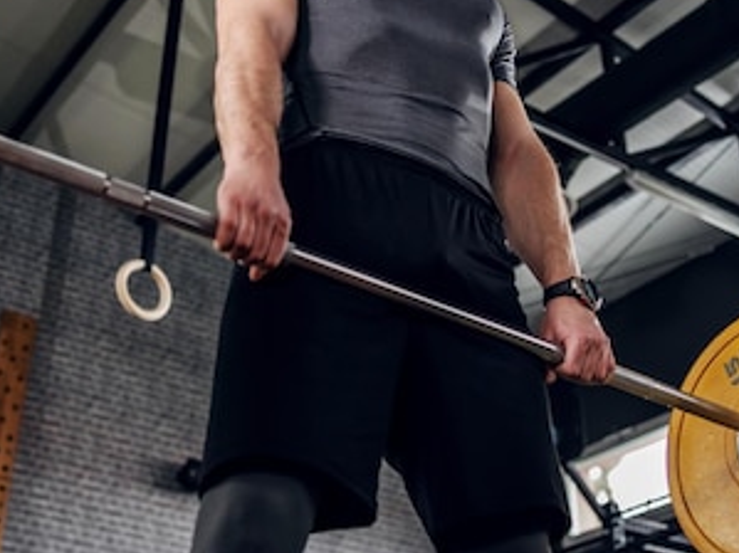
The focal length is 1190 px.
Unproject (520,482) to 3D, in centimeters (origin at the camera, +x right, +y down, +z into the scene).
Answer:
(14, 20, 116)

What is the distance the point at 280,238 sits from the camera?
1.07 m

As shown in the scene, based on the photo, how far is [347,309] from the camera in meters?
1.15

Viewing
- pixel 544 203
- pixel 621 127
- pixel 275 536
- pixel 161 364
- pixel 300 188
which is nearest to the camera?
pixel 275 536

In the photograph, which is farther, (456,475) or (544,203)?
(544,203)

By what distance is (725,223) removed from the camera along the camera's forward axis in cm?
583

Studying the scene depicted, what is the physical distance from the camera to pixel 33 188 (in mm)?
6704

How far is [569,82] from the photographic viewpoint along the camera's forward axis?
6409mm

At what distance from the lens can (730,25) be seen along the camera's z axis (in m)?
4.85

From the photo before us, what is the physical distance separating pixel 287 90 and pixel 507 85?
380 mm

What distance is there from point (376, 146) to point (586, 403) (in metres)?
7.04

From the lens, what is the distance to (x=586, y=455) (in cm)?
767

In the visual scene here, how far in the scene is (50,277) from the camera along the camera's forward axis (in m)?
6.53

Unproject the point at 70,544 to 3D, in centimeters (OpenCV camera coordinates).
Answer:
(-150, 134, 598)

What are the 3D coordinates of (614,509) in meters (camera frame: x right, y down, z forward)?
(1.17, 1.11, 5.84)

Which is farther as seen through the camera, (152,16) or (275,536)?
(152,16)

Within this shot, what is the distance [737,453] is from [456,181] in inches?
30.6

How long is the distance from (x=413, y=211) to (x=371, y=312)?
5.2 inches

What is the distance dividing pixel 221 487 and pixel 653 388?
61 cm

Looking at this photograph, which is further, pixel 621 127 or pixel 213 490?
pixel 621 127

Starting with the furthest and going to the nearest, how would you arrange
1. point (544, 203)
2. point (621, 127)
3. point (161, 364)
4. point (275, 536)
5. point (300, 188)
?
point (161, 364)
point (621, 127)
point (544, 203)
point (300, 188)
point (275, 536)

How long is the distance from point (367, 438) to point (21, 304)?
18.3 feet

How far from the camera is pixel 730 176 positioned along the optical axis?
23.0ft
